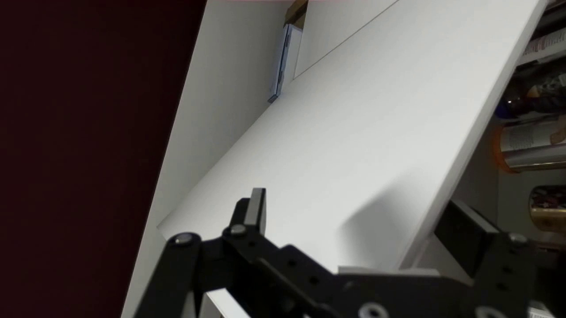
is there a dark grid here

No.

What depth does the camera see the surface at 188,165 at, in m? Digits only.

1.229

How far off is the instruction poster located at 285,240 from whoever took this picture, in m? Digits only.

Not in view.

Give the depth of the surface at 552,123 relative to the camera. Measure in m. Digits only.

0.385

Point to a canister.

533,145

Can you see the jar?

Yes.

